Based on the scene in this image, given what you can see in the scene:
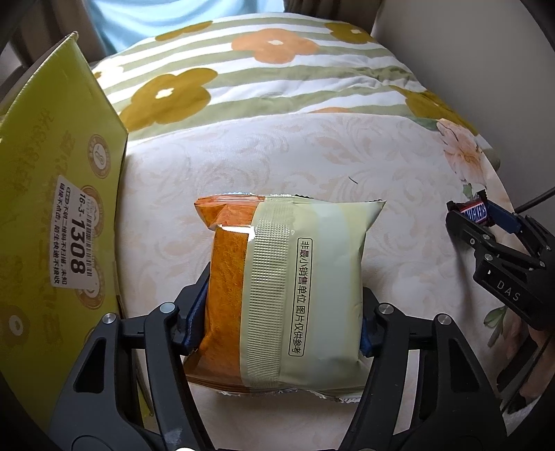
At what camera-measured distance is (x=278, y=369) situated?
63 mm

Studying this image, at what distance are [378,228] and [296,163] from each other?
78mm

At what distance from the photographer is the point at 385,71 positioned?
51.8cm

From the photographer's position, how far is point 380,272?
130mm

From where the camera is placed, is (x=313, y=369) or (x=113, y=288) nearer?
(x=313, y=369)

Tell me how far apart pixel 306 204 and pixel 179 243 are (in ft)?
0.297

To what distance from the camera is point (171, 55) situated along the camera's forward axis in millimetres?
525

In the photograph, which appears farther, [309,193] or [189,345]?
[309,193]

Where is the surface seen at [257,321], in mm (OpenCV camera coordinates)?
(-7, 39, 69)

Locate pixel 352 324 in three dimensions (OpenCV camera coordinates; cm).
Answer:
(2.8, 4.2, 6.8)

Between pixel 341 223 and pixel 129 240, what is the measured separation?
0.143 meters

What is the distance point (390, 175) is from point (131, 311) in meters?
0.225

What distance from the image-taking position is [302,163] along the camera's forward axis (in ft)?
0.522

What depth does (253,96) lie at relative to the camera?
0.447 m

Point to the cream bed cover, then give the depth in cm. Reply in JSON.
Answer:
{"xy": [278, 155], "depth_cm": 16.1}

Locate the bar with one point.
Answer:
(473, 213)

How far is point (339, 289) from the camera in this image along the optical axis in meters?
0.071

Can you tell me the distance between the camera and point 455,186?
16.2 centimetres
